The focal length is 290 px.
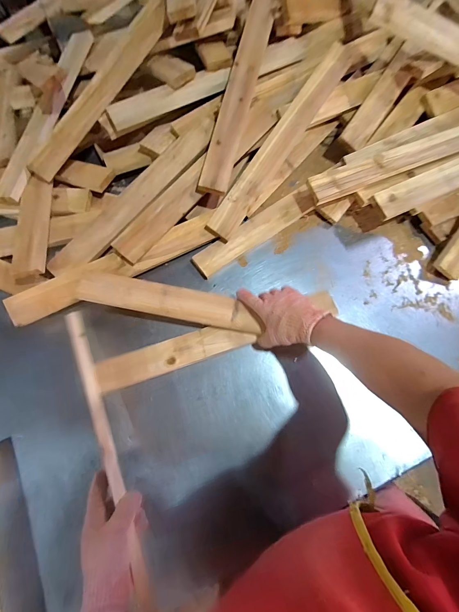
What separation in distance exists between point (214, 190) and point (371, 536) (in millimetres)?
590

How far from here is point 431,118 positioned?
28.73 inches

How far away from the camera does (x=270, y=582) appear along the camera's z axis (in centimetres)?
23.5

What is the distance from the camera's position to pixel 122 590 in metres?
0.396

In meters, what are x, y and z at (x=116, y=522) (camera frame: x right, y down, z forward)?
(-0.163, 0.311, 0.421)

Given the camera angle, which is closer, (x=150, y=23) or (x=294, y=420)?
(x=294, y=420)

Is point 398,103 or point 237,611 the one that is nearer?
point 237,611

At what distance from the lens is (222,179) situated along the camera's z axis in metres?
0.617

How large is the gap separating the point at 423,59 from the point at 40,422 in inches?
46.31

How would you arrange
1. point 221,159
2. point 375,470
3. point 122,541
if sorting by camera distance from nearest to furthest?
point 122,541
point 375,470
point 221,159

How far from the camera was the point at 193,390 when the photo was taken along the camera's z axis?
22.73 inches

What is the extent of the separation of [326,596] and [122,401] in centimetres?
46.3

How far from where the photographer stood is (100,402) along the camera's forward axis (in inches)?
19.77

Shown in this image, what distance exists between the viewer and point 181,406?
22.50 inches

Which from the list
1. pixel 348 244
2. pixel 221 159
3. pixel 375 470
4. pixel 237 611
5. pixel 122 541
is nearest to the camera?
pixel 237 611

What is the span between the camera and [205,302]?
583 millimetres

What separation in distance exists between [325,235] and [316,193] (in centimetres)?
10.5

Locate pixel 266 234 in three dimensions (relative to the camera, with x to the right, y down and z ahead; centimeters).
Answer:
(8.6, -16.5, 67.5)

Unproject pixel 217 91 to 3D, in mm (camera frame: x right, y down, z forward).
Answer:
(-30, -508, 692)

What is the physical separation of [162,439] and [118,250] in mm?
385

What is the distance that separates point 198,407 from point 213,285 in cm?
25.8

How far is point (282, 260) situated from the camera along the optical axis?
0.673 m

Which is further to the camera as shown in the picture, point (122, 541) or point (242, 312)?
point (242, 312)
